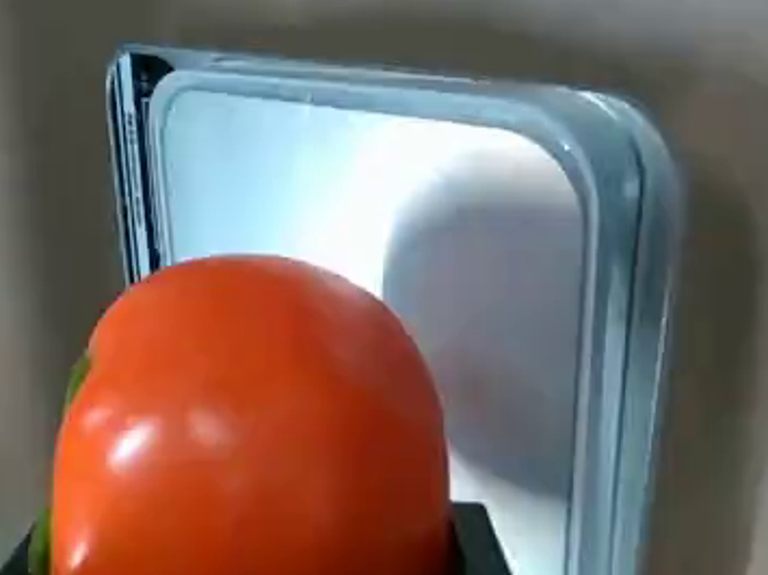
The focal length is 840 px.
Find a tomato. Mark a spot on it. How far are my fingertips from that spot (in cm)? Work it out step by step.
Where the fingertips would meet: at (270, 528), depth ≈ 15.6 cm
Tomato: at (249, 522), depth ≈ 11.3 cm
Ahead = object depth - fingertip depth = 11.3 - 15.6 = -4.3 cm
Right of the fingertips ≈ 0.0 cm
Down from the fingertips ≈ -1.6 cm
Distance = √(ahead² + right² + down²) = √((-4.3)² + 0.0² + (-1.6)²) = 4.6 cm
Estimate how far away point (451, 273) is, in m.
0.18
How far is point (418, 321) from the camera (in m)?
0.20
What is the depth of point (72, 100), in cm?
35.2
